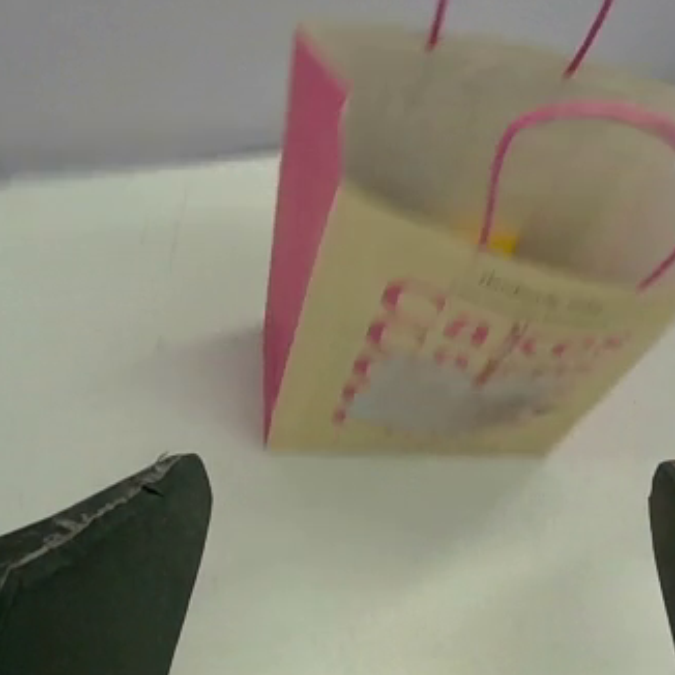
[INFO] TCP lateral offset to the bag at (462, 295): right by 8 mm
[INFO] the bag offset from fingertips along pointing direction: 190 mm
